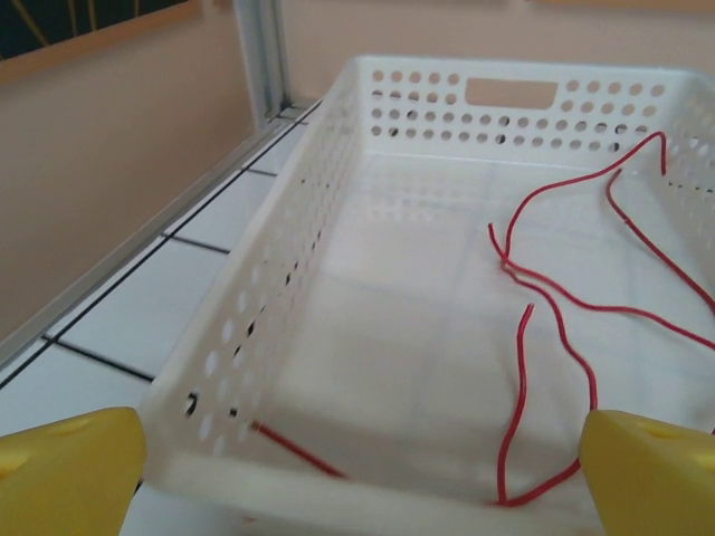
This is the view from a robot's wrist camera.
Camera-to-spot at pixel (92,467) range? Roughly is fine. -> 8 cm
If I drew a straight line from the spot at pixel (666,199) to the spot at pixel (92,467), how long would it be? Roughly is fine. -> 37 cm
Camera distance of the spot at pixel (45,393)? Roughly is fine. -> 22 cm
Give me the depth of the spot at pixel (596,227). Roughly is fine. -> 31 cm
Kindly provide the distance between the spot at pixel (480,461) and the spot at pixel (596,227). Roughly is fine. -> 20 cm
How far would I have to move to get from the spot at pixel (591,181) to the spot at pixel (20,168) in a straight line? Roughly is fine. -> 41 cm
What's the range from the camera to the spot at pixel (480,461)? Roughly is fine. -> 19 cm
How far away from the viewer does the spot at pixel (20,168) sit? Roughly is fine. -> 29 cm
